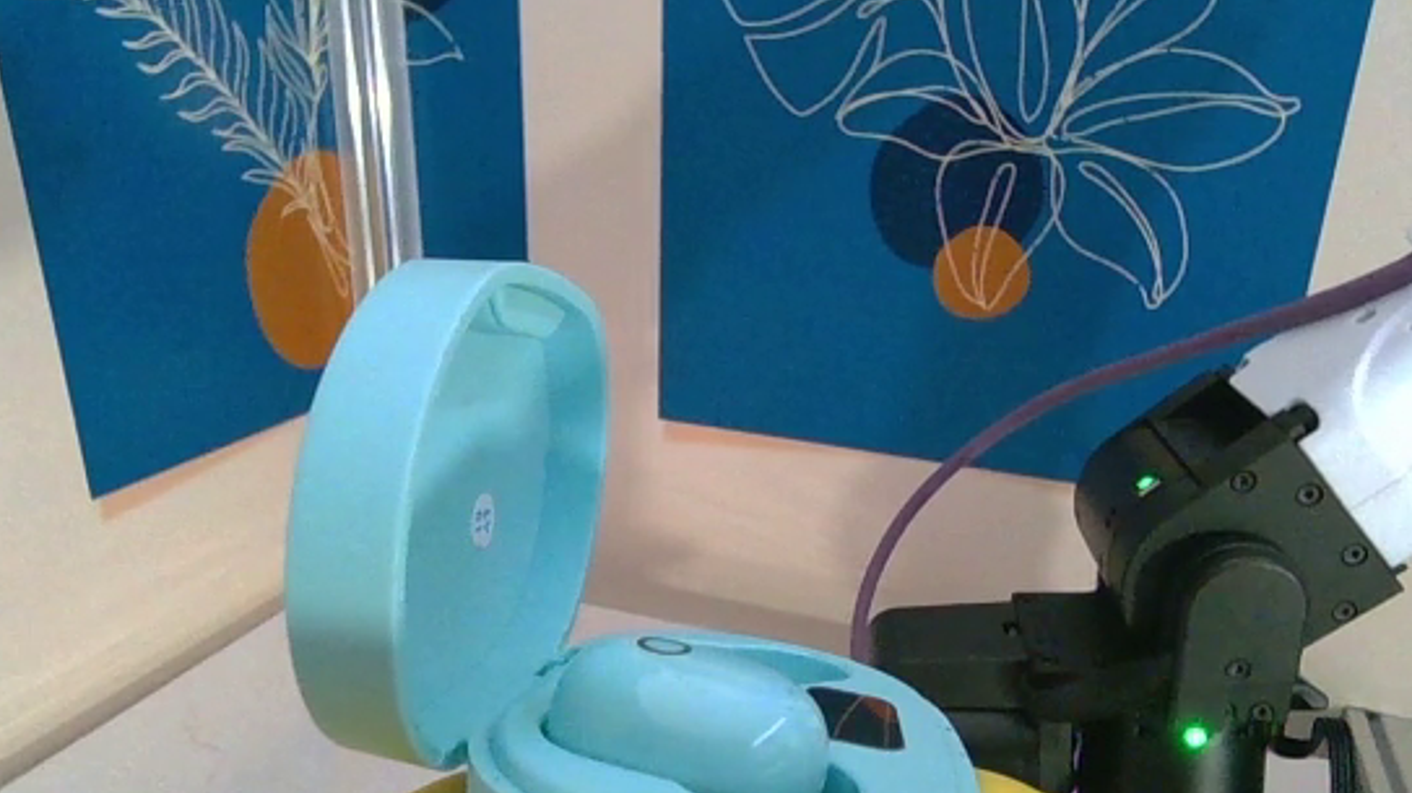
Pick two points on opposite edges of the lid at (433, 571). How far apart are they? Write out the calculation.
Physical span ~ 4.2 cm
Opposite edges: (403, 758), (485, 263)
Apparent span = sqrt((485 - 403)**2 + (758 - 263)**2) = 502 px
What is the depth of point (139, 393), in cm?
64.3
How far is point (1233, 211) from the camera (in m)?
0.597
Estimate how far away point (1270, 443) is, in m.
0.265
